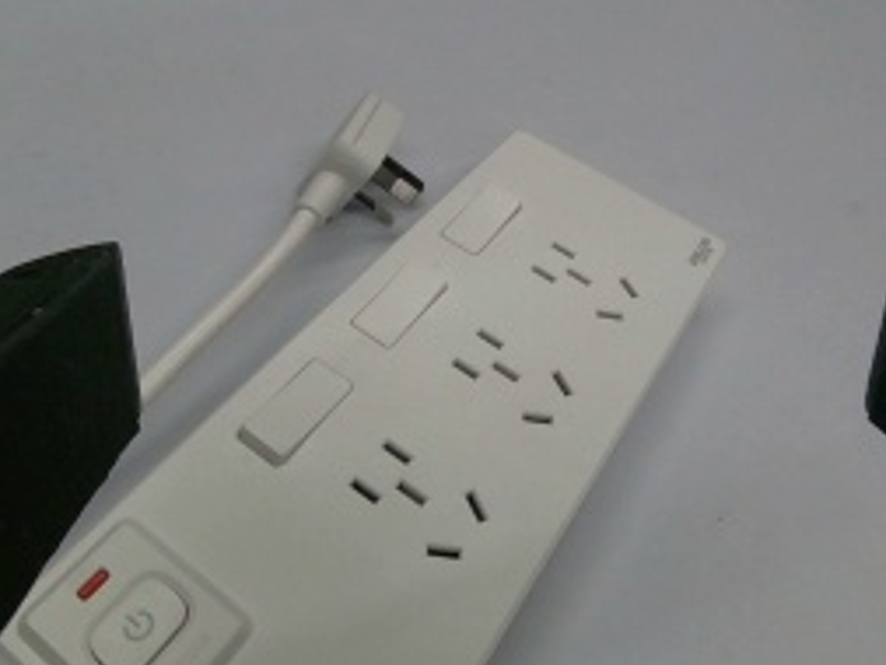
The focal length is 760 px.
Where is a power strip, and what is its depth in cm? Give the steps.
Location: (323, 547)
Edges: (277, 357), (516, 608)
Span in pixels = √((516 - 277)² + (608 - 357)²) = 347 px
Actual span ≈ 8.5 cm
Depth = focal length · actual span / span in pixels = 760 · 8.5 / 347 = 18.6 cm
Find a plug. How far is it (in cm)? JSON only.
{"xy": [355, 169], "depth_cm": 24.4}
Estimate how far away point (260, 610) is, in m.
0.16
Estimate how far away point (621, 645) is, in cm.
19.1
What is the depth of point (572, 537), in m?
0.21
